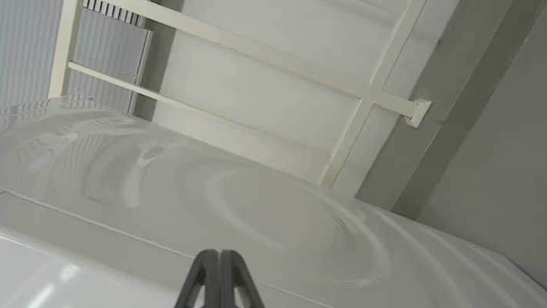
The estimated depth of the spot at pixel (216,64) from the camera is 99.2 cm.
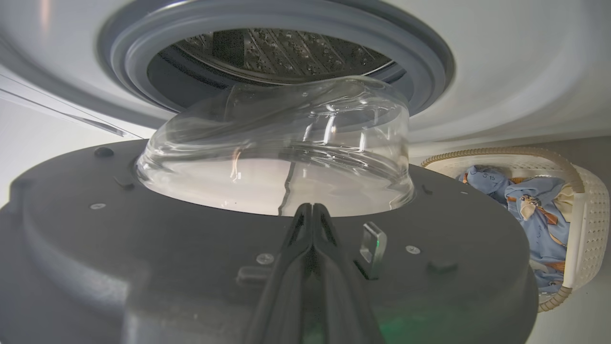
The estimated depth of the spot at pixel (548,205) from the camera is 32.2 cm.
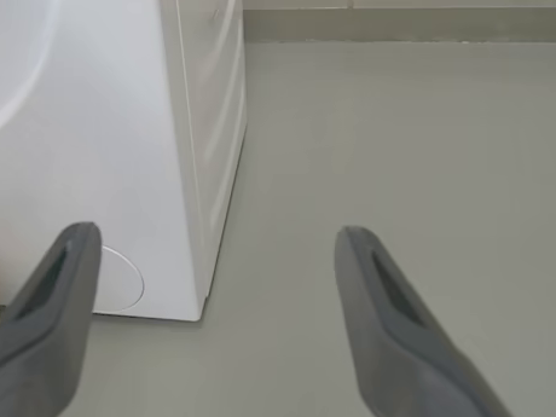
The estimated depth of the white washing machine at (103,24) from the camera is 40.6 cm.
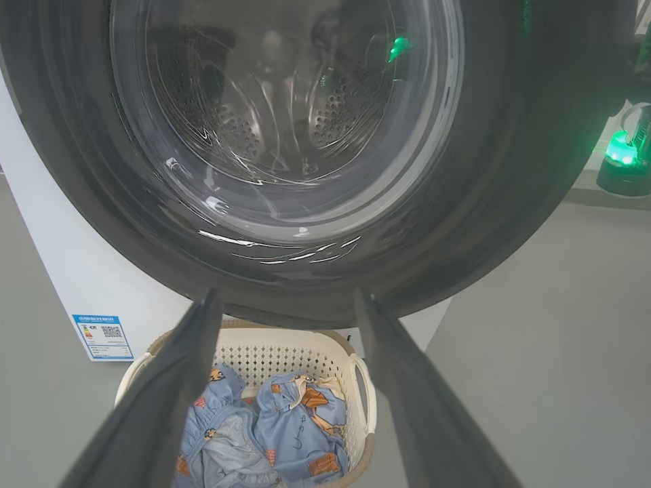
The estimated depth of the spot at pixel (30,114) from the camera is 27.2 cm.
